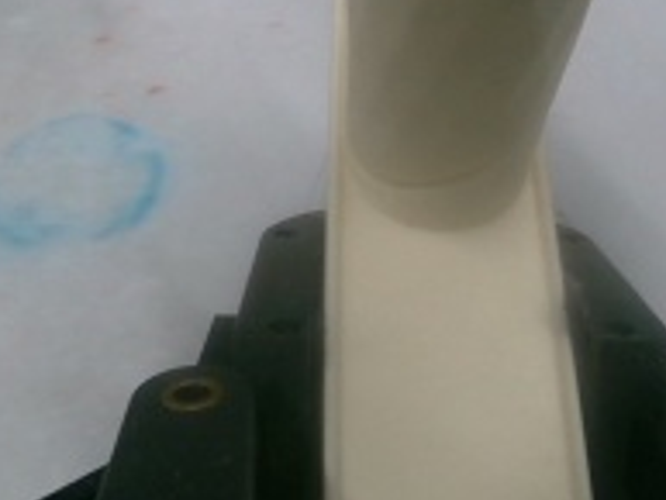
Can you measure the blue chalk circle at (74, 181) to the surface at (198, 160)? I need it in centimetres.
3.4 centimetres

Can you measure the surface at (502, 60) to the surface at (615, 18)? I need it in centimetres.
16.4 centimetres

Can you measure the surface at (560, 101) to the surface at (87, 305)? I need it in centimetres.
13.7 centimetres

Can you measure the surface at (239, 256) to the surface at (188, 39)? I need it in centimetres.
7.9 centimetres

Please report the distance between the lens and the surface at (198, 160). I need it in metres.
0.206 metres

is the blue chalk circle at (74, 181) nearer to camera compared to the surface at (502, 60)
No

